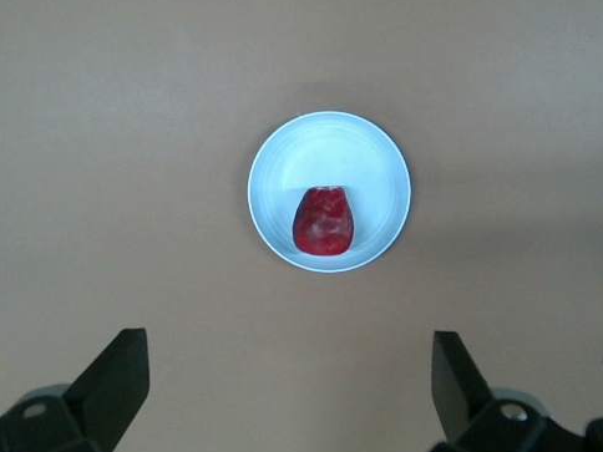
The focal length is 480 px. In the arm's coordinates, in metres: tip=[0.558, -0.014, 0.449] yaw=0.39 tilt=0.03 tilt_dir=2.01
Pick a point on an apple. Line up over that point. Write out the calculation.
Apple: pixel (323, 221)
Going straight down, the gripper lands at: (312, 210)
Offset right in the image ≈ 0.012 m
Offset up in the image ≈ -0.011 m
Image right, in the arm's axes = (cos(yaw), sin(yaw)) = (cos(0.39), sin(0.39)) = (0.925, 0.380)
Image up, in the arm's axes = (-sin(yaw), cos(yaw)) = (-0.380, 0.925)
Move = offset right × image right + offset up × image up = 0.012 × (0.925, 0.380) + (-0.011) × (-0.380, 0.925) = (0.015, -0.006) m
Goal = tip + move = (0.558, -0.014) + (0.015, -0.006) = (0.573, -0.020) m
Distance to move = √(0.015² + (-0.006)²) = 0.016 m
Lined up to begin with (within 0.02 m)? 0.016 < 0.02, so yes
